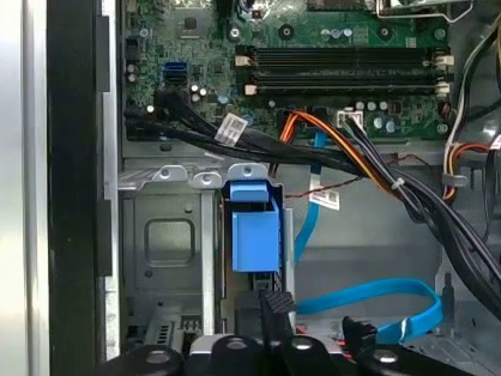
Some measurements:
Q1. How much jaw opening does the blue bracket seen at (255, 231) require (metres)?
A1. 0.021 metres

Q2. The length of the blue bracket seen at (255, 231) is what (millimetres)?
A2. 39 millimetres

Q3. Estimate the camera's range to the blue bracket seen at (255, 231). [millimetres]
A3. 211 millimetres

